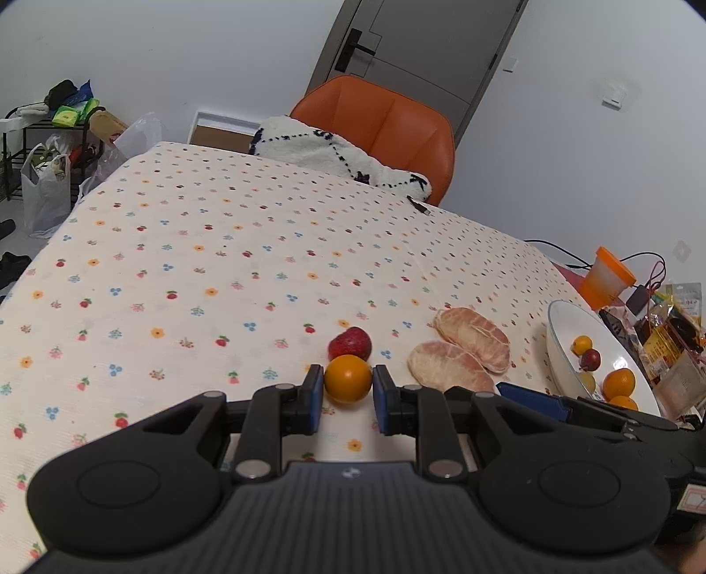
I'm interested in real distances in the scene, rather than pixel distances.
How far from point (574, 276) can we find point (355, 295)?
0.609 metres

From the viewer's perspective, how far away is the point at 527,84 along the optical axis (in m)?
1.178

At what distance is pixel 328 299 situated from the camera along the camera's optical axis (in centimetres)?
23.6

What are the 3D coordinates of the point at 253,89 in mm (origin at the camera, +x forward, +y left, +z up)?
(1300, 464, 981)

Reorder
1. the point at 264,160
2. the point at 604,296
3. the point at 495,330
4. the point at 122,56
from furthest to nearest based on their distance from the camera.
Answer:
1. the point at 122,56
2. the point at 604,296
3. the point at 264,160
4. the point at 495,330

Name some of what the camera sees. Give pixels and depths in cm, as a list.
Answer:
- small orange [347, 379]: 15.0 cm
- orange cup [606, 278]: 46.7 cm
- orange chair [388, 119]: 85.5 cm
- flowered tablecloth [198, 264]: 21.0 cm
- small red fruit [351, 341]: 18.2 cm
- white blanket [335, 155]: 76.3 cm

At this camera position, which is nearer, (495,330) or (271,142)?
(495,330)

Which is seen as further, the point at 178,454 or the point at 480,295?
the point at 480,295

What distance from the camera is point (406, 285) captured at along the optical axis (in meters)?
0.292

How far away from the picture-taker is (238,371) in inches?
6.36

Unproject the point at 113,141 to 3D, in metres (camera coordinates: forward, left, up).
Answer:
(1.096, 1.092, 0.706)

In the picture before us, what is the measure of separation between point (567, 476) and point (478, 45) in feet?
6.423

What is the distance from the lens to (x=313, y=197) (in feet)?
1.205

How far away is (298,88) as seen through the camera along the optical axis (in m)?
1.349

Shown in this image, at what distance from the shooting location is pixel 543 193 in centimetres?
112.5

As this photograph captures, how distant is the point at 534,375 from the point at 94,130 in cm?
174.1

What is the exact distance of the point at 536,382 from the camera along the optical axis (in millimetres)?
252

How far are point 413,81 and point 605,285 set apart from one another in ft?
4.693
